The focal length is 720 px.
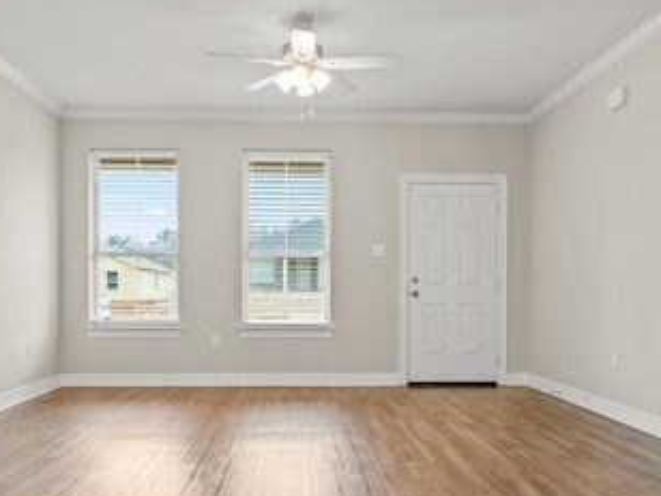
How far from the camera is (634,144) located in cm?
521

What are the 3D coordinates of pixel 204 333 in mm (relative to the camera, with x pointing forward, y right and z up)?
(7165, -1269, -873)

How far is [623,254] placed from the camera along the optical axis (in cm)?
532

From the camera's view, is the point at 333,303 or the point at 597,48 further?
the point at 333,303

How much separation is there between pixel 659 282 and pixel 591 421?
1.12 meters

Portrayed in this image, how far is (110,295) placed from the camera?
7.19 metres

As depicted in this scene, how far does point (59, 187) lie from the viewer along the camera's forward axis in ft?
23.4

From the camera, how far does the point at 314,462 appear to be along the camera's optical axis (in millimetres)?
3796

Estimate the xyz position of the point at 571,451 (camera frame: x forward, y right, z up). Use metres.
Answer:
(4.08, 1.39, -1.18)

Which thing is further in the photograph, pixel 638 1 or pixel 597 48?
pixel 597 48

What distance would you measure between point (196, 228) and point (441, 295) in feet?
8.46

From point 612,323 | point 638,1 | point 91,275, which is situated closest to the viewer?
point 638,1

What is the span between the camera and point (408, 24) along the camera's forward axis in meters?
4.98

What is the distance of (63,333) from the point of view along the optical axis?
7065 millimetres

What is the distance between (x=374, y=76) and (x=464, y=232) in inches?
81.1

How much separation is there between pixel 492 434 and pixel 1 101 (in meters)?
4.52

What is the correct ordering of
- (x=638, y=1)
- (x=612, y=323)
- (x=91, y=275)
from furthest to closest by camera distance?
(x=91, y=275)
(x=612, y=323)
(x=638, y=1)

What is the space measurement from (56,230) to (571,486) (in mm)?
5493

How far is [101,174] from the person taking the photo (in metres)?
7.29

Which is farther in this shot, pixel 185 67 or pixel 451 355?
pixel 451 355

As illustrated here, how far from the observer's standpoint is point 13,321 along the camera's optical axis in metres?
5.90

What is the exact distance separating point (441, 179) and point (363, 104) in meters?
1.13

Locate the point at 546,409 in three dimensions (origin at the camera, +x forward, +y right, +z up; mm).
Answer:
(5725, 1733, -1302)
